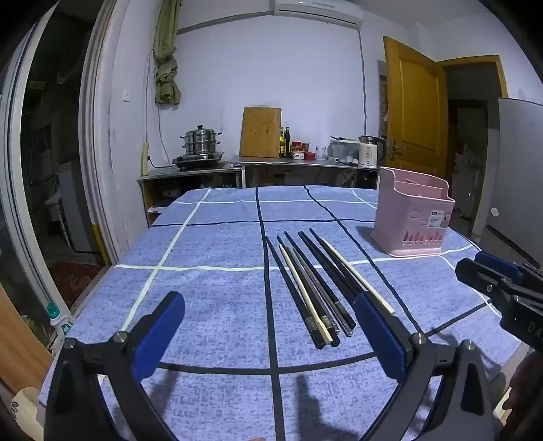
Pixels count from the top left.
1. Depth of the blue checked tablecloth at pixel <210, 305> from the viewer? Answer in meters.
0.220m
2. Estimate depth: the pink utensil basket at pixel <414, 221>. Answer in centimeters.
28.5cm
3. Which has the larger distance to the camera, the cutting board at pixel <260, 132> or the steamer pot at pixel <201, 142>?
the cutting board
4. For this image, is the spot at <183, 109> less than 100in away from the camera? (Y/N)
Y
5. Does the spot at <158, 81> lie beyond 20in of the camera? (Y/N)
Y
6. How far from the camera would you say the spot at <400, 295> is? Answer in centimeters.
22.3cm
